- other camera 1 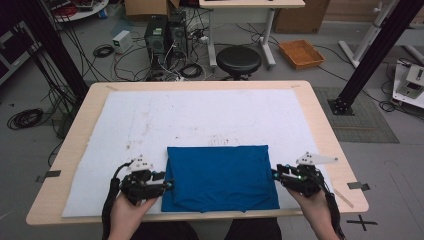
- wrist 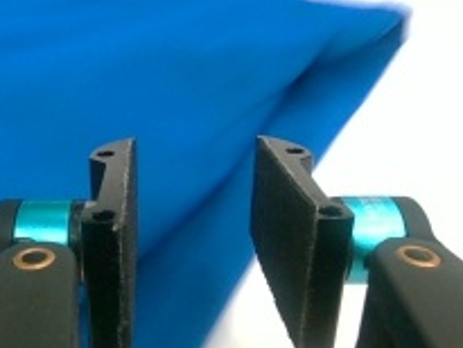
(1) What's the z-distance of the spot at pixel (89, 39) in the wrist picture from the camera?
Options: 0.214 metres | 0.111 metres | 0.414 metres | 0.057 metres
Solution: 0.214 metres
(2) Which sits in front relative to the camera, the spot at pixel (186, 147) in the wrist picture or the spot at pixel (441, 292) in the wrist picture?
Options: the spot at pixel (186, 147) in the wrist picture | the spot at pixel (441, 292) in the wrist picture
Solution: the spot at pixel (441, 292) in the wrist picture
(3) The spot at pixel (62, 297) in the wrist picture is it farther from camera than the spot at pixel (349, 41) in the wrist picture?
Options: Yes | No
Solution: No
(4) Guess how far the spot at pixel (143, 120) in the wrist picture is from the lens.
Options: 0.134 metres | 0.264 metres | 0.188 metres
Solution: 0.188 metres
